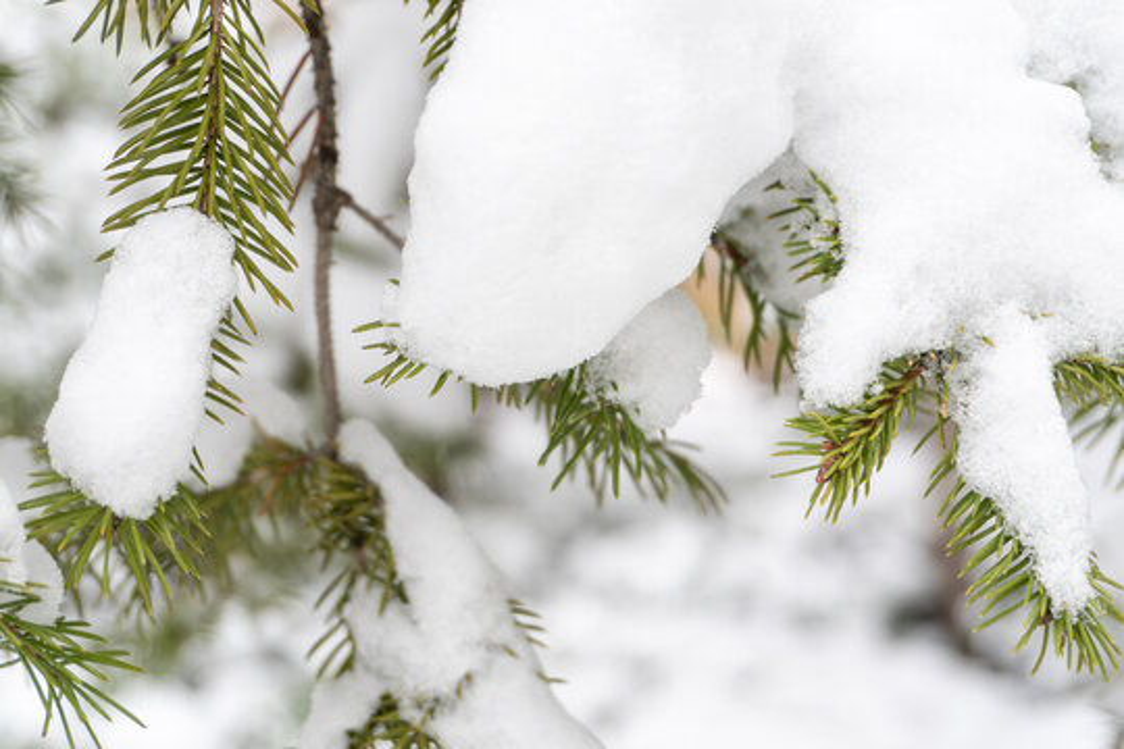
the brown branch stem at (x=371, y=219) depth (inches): 18.9
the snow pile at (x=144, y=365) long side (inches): 3.5
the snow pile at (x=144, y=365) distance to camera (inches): 13.7
